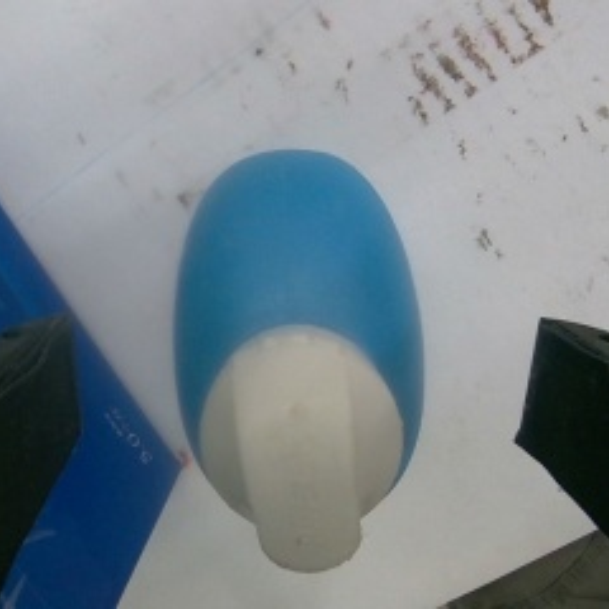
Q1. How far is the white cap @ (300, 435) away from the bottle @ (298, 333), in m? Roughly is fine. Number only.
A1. 0.02

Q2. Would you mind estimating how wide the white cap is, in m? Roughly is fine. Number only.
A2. 0.03

